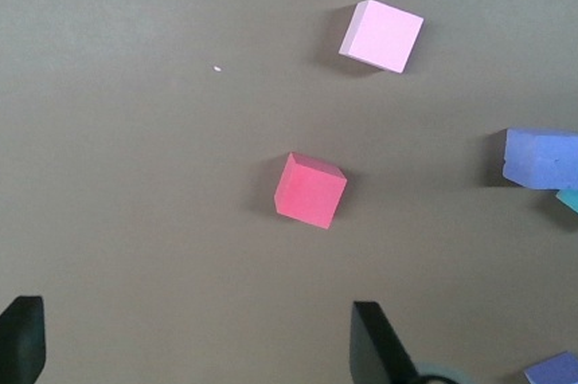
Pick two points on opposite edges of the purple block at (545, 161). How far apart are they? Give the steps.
Real size ≈ 6.4 cm
Opposite edges: (543, 188), (549, 129)
Size in the image = √((549 - 543)² + (188 - 129)²) = 59 px
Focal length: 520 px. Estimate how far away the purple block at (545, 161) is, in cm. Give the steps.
Distance = focal length × real size / size in the image = 520 × 6.4 / 59 = 56.4 cm
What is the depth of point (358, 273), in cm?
63.8
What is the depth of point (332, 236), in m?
0.633
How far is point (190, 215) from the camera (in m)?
0.636
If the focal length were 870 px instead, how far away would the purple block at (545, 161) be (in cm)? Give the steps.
Distance = focal length × real size / size in the image = 870 × 6.4 / 59 = 94.4 cm
